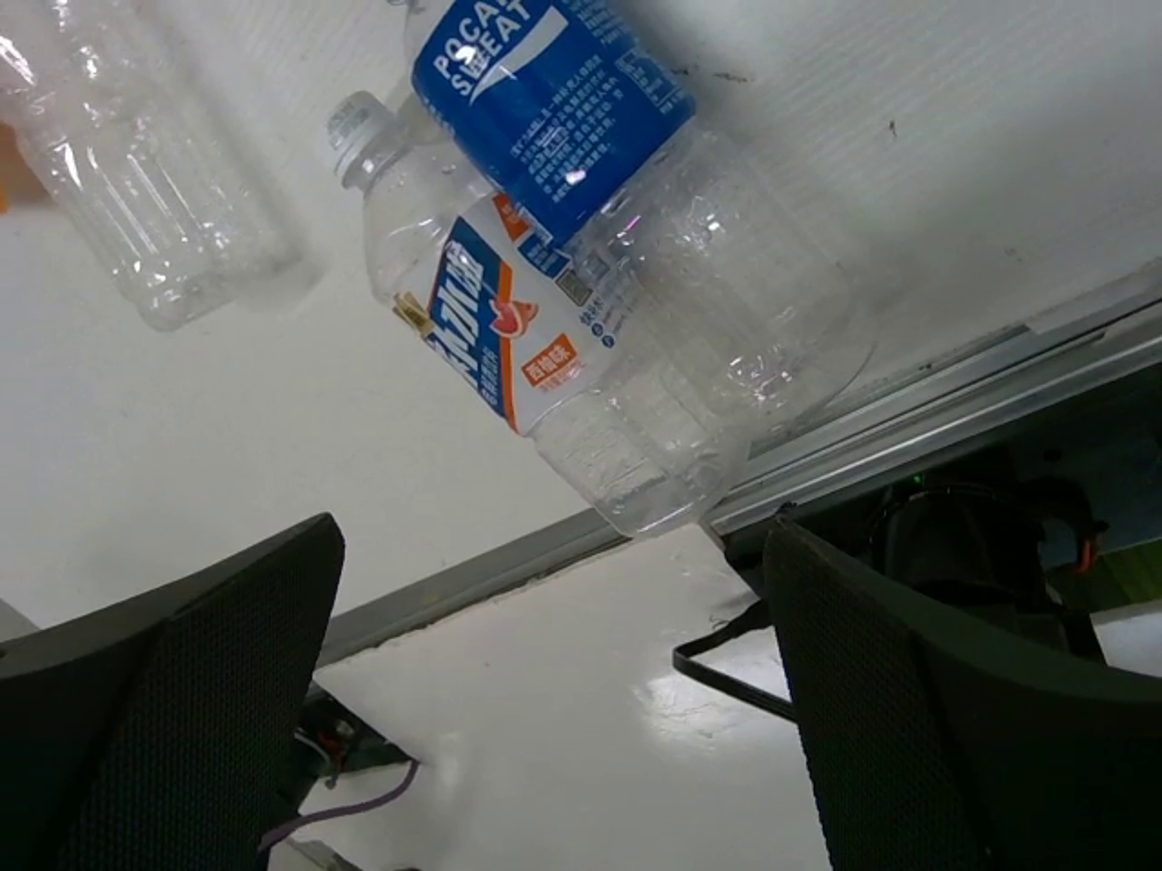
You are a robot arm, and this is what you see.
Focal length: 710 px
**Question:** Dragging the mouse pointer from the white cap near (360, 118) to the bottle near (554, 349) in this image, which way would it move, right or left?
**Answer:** Right

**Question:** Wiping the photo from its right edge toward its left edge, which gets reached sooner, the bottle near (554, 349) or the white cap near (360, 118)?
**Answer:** The bottle

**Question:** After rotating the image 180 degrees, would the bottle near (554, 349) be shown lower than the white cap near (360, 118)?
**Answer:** No

